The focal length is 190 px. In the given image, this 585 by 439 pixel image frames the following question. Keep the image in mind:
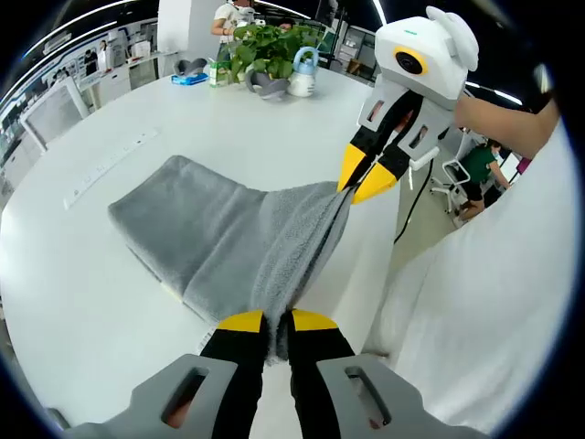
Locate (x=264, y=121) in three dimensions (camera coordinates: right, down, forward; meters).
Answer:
(-0.054, -0.265, 0.459)

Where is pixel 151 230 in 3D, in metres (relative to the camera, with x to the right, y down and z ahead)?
(-0.185, 0.011, 0.222)

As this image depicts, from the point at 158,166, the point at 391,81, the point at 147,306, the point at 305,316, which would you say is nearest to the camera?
the point at 305,316

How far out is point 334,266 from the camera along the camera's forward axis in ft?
0.869

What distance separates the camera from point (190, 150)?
0.348 m

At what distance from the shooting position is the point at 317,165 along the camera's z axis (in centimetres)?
38.5

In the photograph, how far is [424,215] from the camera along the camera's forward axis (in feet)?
5.275

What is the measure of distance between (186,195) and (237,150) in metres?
0.154

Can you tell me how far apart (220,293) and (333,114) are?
2.078ft

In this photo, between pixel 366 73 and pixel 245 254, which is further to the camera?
pixel 366 73

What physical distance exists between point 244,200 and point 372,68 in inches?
289.13

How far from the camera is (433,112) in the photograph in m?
0.108

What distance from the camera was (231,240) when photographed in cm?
24.0

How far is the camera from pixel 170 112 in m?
0.434

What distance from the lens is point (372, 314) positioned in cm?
23.1

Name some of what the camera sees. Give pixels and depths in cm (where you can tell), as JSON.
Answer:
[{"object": "white table", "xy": [110, 302]}, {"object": "grey towel", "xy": [219, 240], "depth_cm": 23.7}, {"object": "white strip", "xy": [105, 166]}, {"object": "potted plant", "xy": [270, 46]}, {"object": "small bottle", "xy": [302, 75], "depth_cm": 54.3}]

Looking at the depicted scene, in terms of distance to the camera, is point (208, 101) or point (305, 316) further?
point (208, 101)
